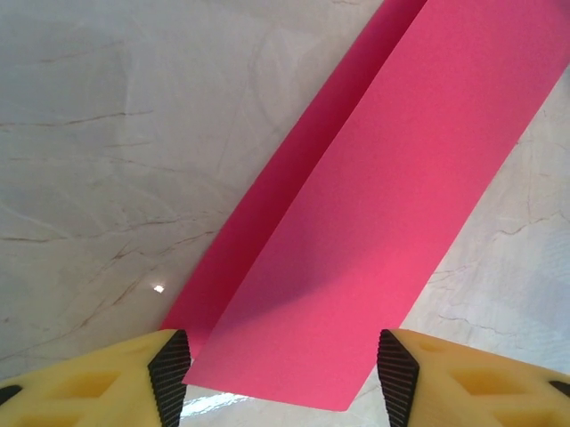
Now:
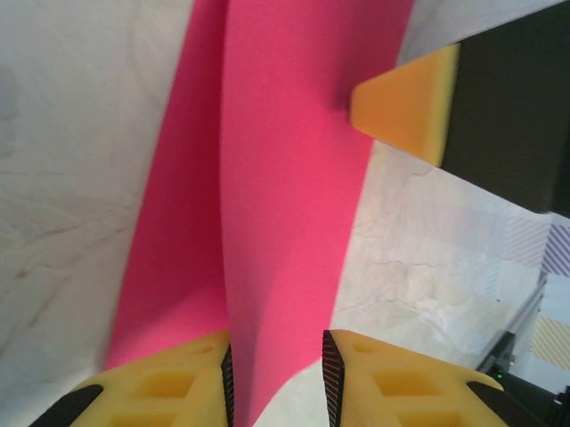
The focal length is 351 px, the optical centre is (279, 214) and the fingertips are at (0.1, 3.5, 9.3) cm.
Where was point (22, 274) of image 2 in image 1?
[120, 255]
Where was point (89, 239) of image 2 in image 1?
[180, 235]
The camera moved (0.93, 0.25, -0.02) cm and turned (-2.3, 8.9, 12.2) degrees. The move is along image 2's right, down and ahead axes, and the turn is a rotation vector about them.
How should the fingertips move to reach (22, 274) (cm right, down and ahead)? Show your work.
Match in image 1: (120, 255)
Lens distortion: small
With the camera's turn undone = (120, 255) rotated by (2.3, -8.9, -12.2) degrees = (63, 285)
Parallax in x = 63 − 22 = 41 px
Pixels from centre = 63 − 279 = -216 px
Depth = (focal length × move right − pixels from centre × move ahead) / parallax = (351 × 0.93 − (-216) × (-0.02)) / 41 = (326.43 − 4.32) / 41 = 322.11 / 41 = 7.9 cm
Right of the camera = (x − centre x) × depth / focal length = (22 − 279) × 7.9 / 351 = -5.8 cm
Down from the camera = (y − centre y) × depth / focal length = (274 − 214) × 7.9 / 351 = 1.4 cm
Offset = (right, down, depth) − fingertips = (-5.8, 1.4, 7.9) − (0.1, 3.5, 9.3) = (-5.9, -2.1, -1.4) cm
Between the fingers? no
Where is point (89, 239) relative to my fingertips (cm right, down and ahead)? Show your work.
Match in image 1: (180, 235)
Lens distortion: small
With the camera's turn undone = (180, 235) rotated by (2.3, -8.9, -12.2) degrees = (124, 249)
Parallax in x = 124 − 89 = 35 px
Pixels from centre = 124 − 279 = -155 px
Depth = (focal length × move right − pixels from centre × move ahead) / parallax = (351 × 0.93 − (-155) × (-0.02)) / 35 = (326.43 − 3.1) / 35 = 323.33 / 35 = 9.2 cm
Right of the camera = (x − centre x) × depth / focal length = (89 − 279) × 9.2 / 351 = -5.0 cm
Down from the camera = (y − centre y) × depth / focal length = (239 − 214) × 9.2 / 351 = 0.7 cm
Offset = (right, down, depth) − fingertips = (-5.0, 0.7, 9.2) − (0.1, 3.5, 9.3) = (-5.1, -2.8, -0.1) cm
Between the fingers? no
